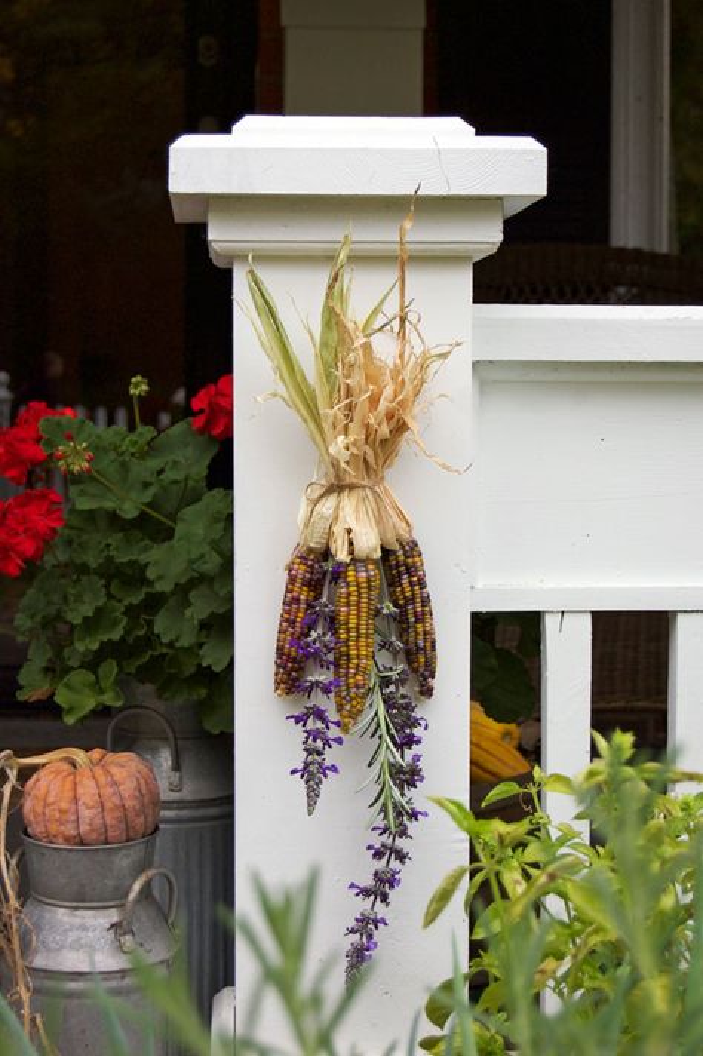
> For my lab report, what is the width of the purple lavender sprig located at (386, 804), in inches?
1.8
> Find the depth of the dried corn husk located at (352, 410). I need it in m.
1.867
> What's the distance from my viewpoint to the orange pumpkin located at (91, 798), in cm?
206.8
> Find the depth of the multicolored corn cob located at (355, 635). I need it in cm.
184.9
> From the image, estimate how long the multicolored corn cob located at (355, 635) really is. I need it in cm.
13.7
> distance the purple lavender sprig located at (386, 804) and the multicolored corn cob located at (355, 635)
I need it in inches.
5.9
